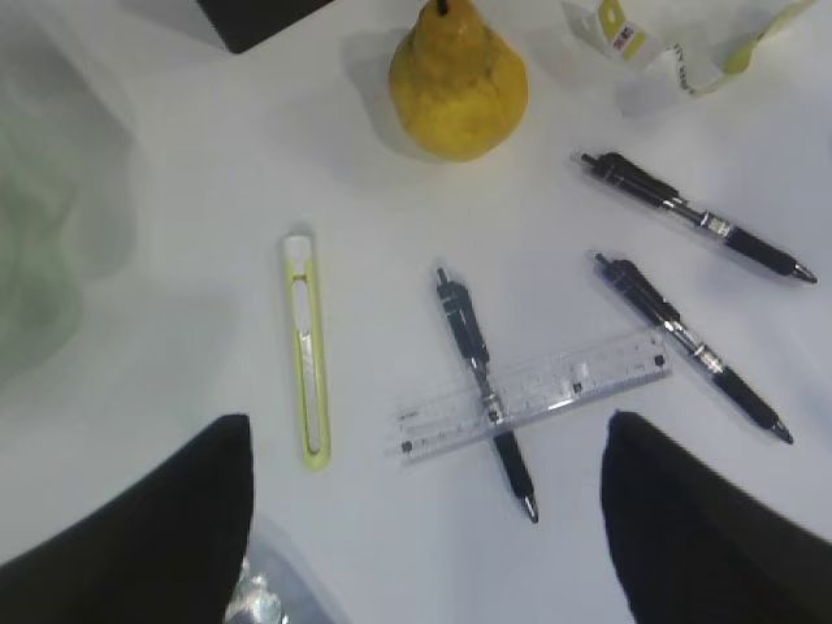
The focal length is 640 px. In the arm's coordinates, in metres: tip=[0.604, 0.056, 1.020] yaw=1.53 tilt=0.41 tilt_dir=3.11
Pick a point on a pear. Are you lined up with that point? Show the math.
Pear: pixel (458, 81)
Where the gripper would land: (424, 372)
Error right in the picture ≈ 0.014 m
Error up in the picture ≈ 0.142 m
Picture right, in the arm's axes = (cos(yaw), sin(yaw)) = (cos(1.53), sin(1.53)) = (0.041, 0.999)
Picture up, in the arm's axes = (-sin(yaw), cos(yaw)) = (-0.999, 0.041)
Move = error right · picture right + error up · picture up = 0.014 · (0.041, 0.999) + 0.142 · (-0.999, 0.041) = (-0.141, 0.020) m
New position = tip + move = (0.604, 0.056) + (-0.141, 0.020) = (0.463, 0.076) m
Length of the move = √((-0.141)² + 0.020²) = 0.142 m
Lined up (within 0.02 m)? 0.142 ≥ 0.02, so no
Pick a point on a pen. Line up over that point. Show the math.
Pen: pixel (622, 273)
Where the gripper would land: (424, 372)
Error right in the picture ≈ 0.110 m
Error up in the picture ≈ 0.058 m
Picture right, in the arm's axes = (cos(yaw), sin(yaw)) = (cos(1.53), sin(1.53)) = (0.041, 0.999)
Picture up, in the arm's axes = (-sin(yaw), cos(yaw)) = (-0.999, 0.041)
Move = error right · picture right + error up · picture up = 0.110 · (0.041, 0.999) + 0.058 · (-0.999, 0.041) = (-0.053, 0.112) m
New position = tip + move = (0.604, 0.056) + (-0.053, 0.112) = (0.551, 0.168) m
Length of the move = √((-0.053)² + 0.112²) = 0.124 m
Lined up already (within 0.02 m)? 0.124 ≥ 0.02, so no
